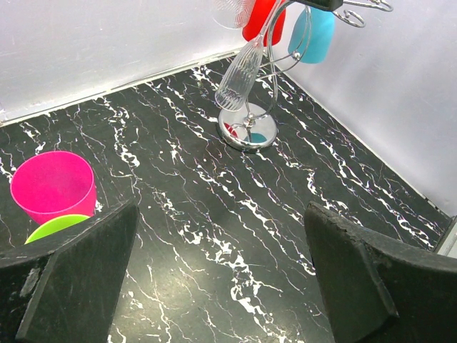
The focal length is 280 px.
Prompt: If someone looks at this photo as it is, which side, right or left, should they search for the green cup at column 64, row 219?
A. right B. left
Response: B.

Prompt: With 12 o'clock as straight ahead, which is closer to the direction of the green cup at column 64, row 219 for a viewer in front of the camera looking back at it: 9 o'clock or 3 o'clock?
A. 3 o'clock B. 9 o'clock
Response: A.

Prompt: If the pink cup at column 53, row 185 were pushed to the left in the image, would it end up nearer the photo's centre?
A. yes B. no
Response: B.

Prompt: Suppose the pink cup at column 53, row 185 gets nudged to the left in the picture; would it end up more centred?
A. no B. yes
Response: A.

